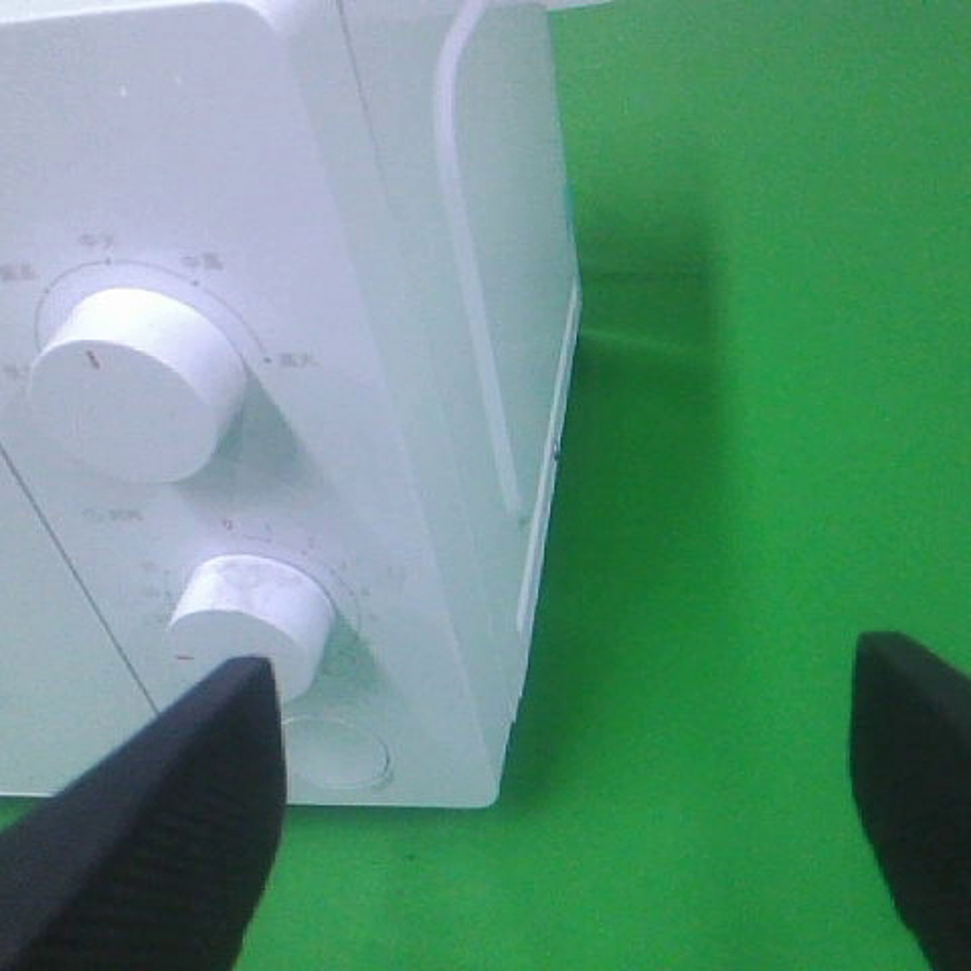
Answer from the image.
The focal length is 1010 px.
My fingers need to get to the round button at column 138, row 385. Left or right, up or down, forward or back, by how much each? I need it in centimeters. Looks like 7.6 cm left, 1.5 cm up and 8.4 cm forward.
